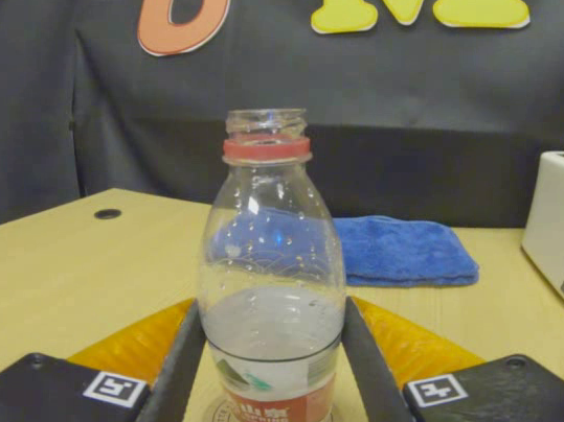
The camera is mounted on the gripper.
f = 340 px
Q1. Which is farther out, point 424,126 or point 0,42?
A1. Point 0,42, I'd say.

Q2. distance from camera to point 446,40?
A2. It's roughly 16.7 inches from the lens.

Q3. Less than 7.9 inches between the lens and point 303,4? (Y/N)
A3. N

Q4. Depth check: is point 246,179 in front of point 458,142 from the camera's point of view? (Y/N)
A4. Y

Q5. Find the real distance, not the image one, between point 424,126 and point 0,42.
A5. It's about 42.6 inches.

